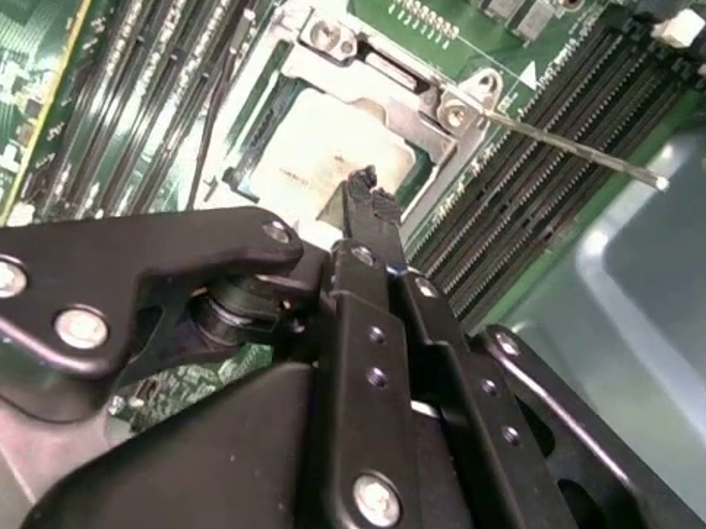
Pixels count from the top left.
Given 0.09 meters, is point (295, 503) nearer the camera than that?
1) Yes
2) No
1) Yes
What's the range from the camera to point (301, 525)?
1) 0.063 meters
2) 0.041 meters
1) 0.063 meters
How far does the camera sit from point (686, 46)?
1) 0.158 meters
2) 0.320 meters
1) 0.158 meters
